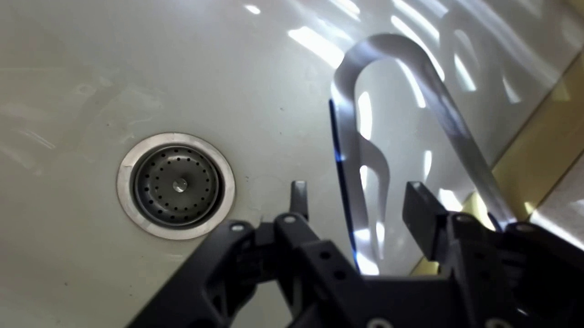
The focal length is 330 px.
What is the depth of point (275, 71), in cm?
29.9
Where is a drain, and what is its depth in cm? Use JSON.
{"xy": [175, 174], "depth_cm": 32.6}
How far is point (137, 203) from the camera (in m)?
0.327
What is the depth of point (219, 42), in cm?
28.8
